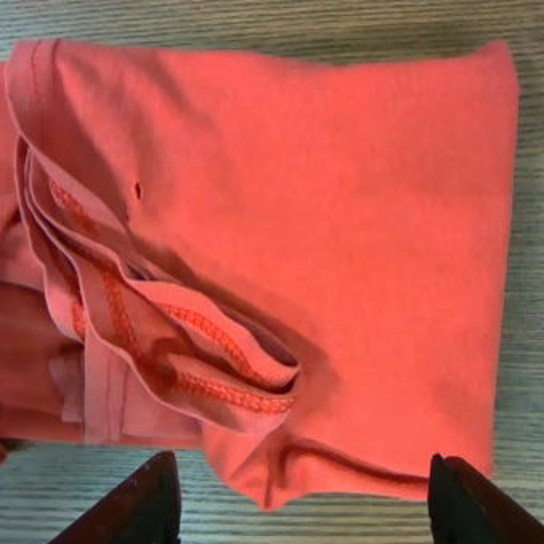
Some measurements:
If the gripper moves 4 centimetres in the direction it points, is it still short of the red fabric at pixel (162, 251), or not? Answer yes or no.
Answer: Yes
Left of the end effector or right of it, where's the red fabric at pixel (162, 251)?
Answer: left
